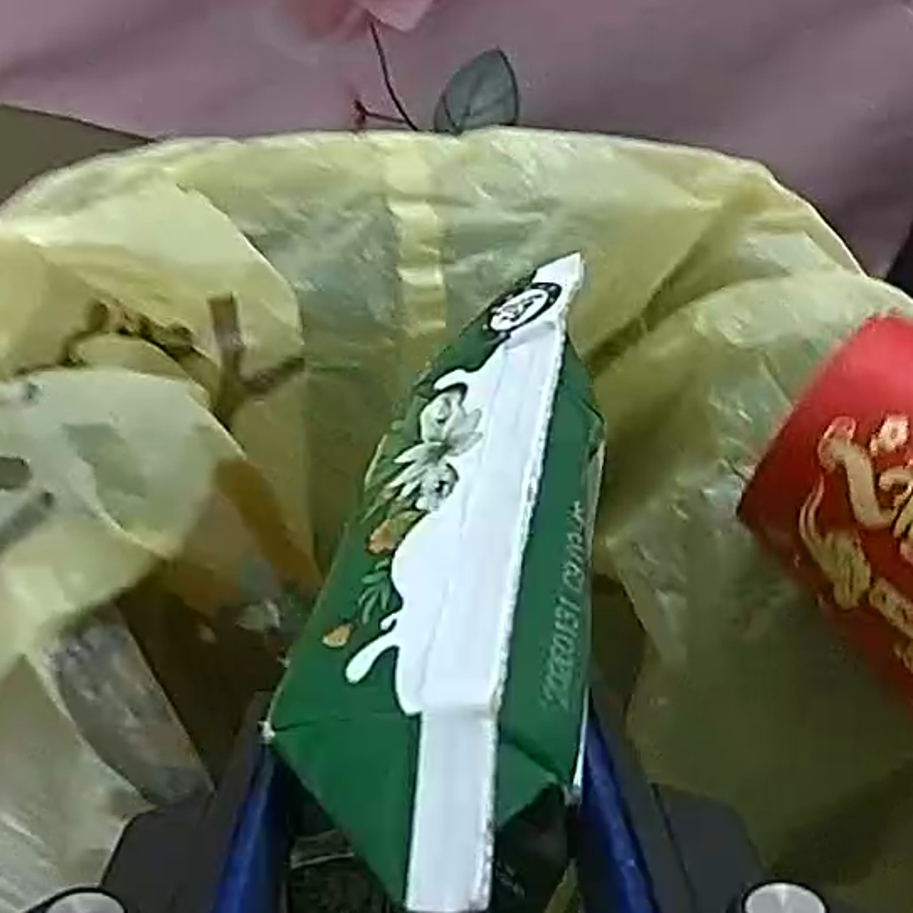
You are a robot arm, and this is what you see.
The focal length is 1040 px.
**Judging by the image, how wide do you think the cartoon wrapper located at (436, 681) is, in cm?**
2.9cm

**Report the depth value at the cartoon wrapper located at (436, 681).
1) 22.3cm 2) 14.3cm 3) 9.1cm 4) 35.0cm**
3

